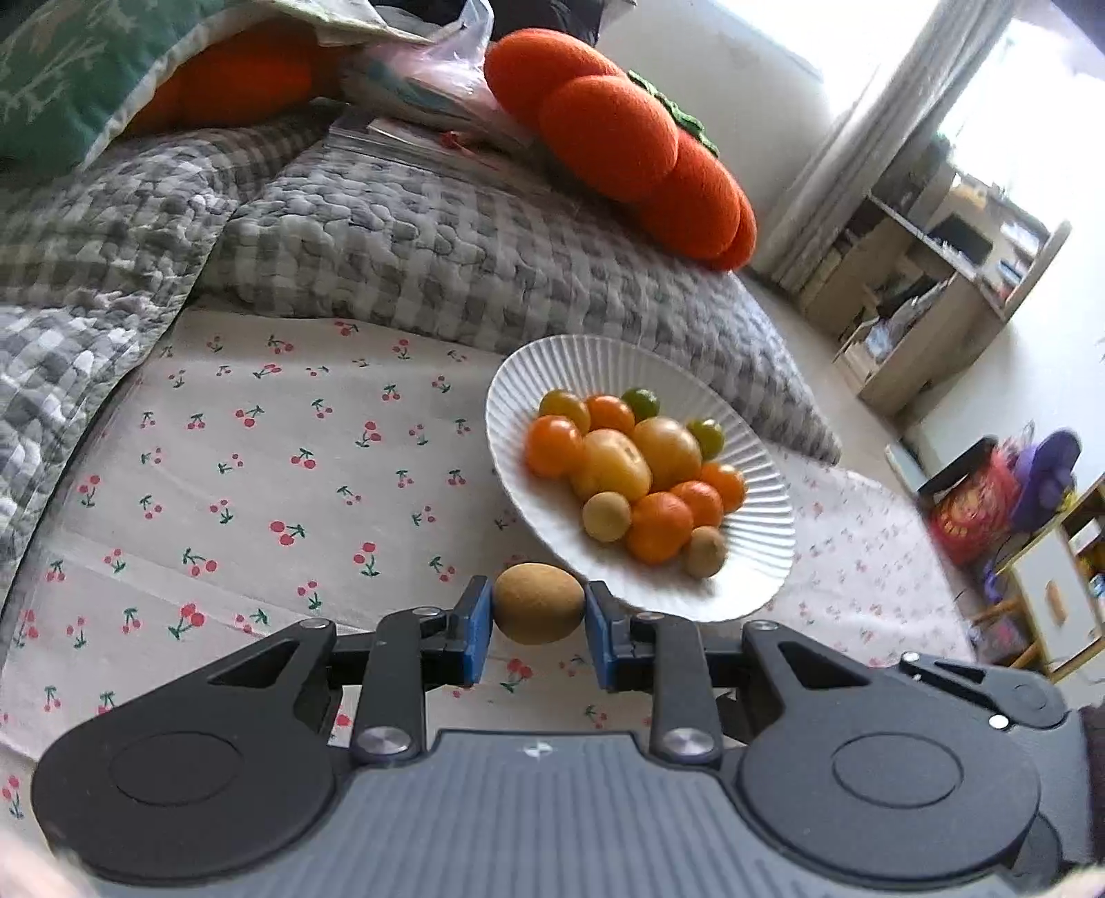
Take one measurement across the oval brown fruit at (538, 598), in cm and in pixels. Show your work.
Actual span ≈ 2.3 cm
Edges: (538, 563), (538, 644)
Span in pixels = 644 - 563 = 81 px
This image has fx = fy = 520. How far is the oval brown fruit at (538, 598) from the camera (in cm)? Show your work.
Distance = focal length · actual span / span in pixels = 520 · 2.3 / 81 = 14.8 cm
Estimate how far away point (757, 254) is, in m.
2.041
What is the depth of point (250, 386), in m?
0.260
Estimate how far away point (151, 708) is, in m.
0.054
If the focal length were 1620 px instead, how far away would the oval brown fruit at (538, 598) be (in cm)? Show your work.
Distance = focal length · actual span / span in pixels = 1620 · 2.3 / 81 = 46.0 cm
